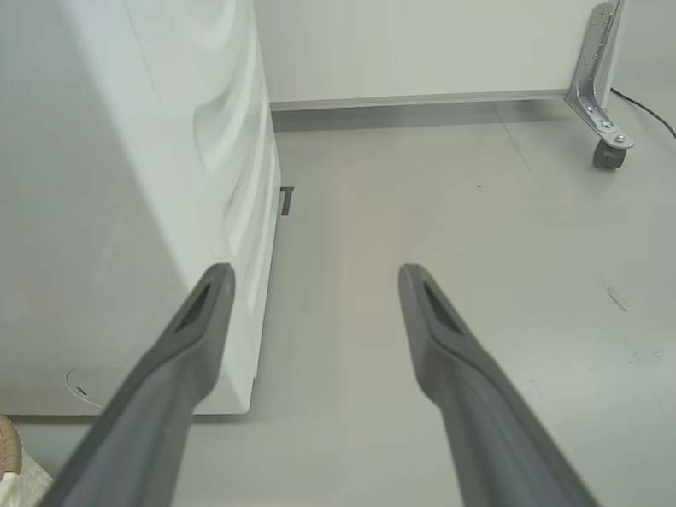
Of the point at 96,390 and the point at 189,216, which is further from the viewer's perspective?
the point at 96,390

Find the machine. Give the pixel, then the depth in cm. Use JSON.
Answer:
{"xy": [94, 188], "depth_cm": 22.2}

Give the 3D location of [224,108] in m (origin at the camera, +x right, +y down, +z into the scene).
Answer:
(-0.112, -0.141, 0.404)

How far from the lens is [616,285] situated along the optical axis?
0.571 meters

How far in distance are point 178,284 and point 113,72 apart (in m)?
0.136

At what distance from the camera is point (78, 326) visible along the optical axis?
304mm

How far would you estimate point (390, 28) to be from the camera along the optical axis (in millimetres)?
760

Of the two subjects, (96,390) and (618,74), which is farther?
(618,74)

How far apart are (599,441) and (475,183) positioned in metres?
0.459

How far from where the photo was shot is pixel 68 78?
0.596ft

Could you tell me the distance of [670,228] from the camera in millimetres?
651

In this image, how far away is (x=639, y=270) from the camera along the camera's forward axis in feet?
1.937

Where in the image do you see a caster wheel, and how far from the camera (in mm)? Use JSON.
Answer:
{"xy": [608, 155], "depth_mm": 759}

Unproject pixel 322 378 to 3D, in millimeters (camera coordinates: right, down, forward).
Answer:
(-20, 145, 480)

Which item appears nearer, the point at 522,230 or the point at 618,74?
the point at 522,230

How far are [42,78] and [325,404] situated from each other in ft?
1.272

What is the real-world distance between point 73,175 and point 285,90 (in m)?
0.670

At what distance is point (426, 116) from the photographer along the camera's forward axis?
0.961 meters

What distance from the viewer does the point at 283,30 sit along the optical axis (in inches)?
29.59
